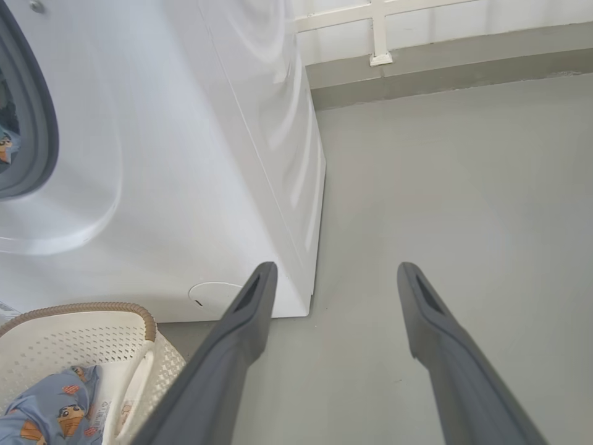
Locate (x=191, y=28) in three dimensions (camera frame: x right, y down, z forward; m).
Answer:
(-0.069, -0.128, 0.204)

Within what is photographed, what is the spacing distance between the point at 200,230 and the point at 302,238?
6.41 inches

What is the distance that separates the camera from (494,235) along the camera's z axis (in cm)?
47.1

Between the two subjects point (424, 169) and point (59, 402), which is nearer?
point (59, 402)

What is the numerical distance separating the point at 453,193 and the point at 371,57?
1.860ft

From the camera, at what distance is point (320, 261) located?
0.53 metres

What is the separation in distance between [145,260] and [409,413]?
1.164ft

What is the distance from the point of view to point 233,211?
293mm

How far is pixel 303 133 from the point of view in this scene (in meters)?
0.50

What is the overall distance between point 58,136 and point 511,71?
3.313 ft

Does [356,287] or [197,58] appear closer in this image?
[197,58]

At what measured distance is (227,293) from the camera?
41.5 centimetres

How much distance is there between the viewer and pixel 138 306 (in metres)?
0.39

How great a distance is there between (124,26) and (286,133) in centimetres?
23.0

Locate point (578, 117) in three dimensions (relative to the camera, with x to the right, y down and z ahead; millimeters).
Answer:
(638, -240, 619)

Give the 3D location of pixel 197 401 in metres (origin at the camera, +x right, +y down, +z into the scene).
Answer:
(-0.019, 0.034, 0.060)

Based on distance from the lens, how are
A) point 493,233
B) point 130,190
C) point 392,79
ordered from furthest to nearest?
point 392,79, point 493,233, point 130,190

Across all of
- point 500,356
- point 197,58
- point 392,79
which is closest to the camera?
point 197,58

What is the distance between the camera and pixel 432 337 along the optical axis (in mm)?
72

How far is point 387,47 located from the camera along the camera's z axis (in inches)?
37.08

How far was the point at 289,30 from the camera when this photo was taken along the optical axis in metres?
0.46

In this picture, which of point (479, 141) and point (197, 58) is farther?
point (479, 141)

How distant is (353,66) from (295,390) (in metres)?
0.92
